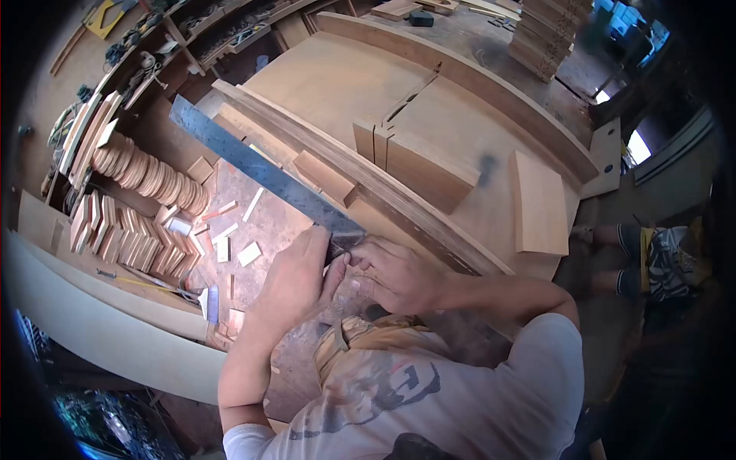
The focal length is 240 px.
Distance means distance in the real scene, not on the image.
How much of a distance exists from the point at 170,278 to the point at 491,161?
6.712 ft

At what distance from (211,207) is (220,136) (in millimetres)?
1757

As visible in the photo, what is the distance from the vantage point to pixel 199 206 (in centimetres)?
149.0

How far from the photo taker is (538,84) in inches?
31.33

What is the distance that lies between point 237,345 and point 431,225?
1.226 feet

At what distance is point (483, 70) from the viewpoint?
0.54m

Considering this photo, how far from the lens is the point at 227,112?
0.65 meters

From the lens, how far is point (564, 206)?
497 millimetres

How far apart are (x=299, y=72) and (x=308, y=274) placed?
772mm

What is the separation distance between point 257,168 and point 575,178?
85.4 centimetres

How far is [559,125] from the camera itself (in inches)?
19.17

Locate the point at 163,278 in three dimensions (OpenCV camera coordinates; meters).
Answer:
(-1.493, 0.384, 1.208)

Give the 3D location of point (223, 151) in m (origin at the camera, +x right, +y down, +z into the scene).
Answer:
(-0.137, -0.071, 0.186)

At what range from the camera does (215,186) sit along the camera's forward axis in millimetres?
1551

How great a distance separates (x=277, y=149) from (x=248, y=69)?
1767 mm

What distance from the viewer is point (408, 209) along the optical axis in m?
0.43

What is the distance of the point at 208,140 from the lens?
0.575 feet

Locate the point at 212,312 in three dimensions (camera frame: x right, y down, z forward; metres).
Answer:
(-1.105, 0.620, 1.335)

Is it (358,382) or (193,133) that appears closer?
(193,133)
